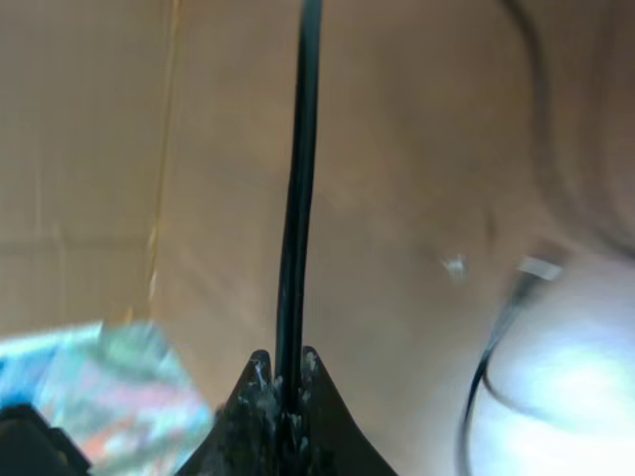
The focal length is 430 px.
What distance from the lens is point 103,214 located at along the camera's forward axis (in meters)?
0.783

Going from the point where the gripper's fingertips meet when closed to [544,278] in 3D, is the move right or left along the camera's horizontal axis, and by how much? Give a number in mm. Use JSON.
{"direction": "right", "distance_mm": 159}

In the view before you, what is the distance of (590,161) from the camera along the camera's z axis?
273 millimetres

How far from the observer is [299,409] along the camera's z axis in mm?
70

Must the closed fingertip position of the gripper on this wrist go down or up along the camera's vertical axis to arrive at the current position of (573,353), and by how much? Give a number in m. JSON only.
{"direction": "down", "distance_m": 0.039}

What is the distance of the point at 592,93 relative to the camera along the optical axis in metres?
0.270

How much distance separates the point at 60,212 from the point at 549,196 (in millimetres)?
758

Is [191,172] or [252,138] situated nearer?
[252,138]

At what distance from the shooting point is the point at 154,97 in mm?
748

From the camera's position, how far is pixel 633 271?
26.2 cm

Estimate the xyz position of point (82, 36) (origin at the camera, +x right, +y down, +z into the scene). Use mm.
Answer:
(-373, -322, 644)

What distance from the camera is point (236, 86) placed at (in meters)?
0.578

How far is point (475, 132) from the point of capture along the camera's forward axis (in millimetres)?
326

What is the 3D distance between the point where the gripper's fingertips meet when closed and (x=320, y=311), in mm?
385

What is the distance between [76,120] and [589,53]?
0.713m

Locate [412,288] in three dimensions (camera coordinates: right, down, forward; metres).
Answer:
(0.080, 0.044, 0.380)

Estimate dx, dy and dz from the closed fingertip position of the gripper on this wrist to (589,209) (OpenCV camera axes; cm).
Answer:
(17.4, -5.2, 18.1)

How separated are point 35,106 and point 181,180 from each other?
0.849ft

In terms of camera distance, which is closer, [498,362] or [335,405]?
[335,405]

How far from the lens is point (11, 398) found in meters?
0.823

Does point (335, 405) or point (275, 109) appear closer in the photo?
point (335, 405)

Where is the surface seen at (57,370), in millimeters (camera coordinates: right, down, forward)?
(-555, 285, 863)

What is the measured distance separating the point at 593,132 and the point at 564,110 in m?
0.023

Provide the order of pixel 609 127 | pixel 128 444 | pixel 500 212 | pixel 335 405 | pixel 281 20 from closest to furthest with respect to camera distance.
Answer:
pixel 335 405
pixel 609 127
pixel 500 212
pixel 281 20
pixel 128 444

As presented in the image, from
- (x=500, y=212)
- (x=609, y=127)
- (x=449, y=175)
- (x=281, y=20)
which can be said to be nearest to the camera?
(x=609, y=127)

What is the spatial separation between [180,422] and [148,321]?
0.368 meters

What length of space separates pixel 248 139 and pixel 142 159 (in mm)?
323
